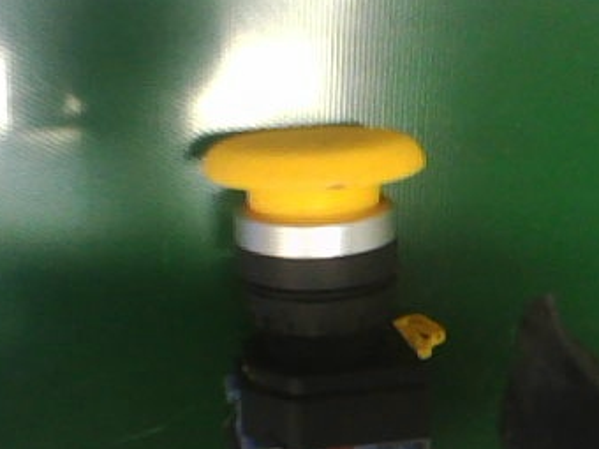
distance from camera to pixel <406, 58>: 17.4 cm
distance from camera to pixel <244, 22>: 16.6 cm
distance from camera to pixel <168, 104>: 16.7 cm
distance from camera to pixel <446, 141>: 17.8 cm
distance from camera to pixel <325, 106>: 17.3 cm
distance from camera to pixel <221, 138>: 17.0 cm
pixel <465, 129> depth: 17.8 cm
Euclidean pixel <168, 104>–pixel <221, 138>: 1.2 cm
